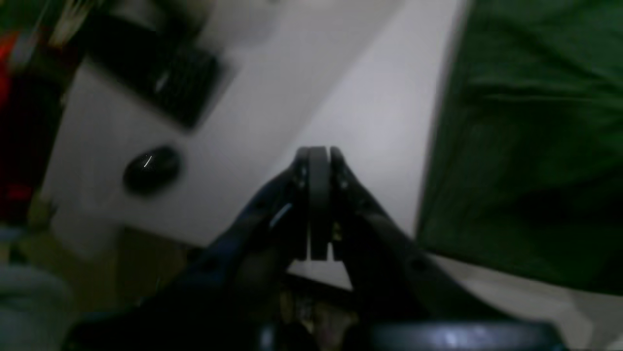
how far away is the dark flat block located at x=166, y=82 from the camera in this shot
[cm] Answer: 45.4
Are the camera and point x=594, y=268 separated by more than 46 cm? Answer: Nope.
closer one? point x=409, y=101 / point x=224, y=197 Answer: point x=409, y=101
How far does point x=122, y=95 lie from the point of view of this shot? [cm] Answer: 54.4
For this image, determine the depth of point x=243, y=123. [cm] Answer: 39.7
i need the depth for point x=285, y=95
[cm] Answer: 37.3
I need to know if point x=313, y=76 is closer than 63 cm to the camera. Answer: Yep.
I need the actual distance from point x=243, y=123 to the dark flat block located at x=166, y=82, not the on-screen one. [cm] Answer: 17.9
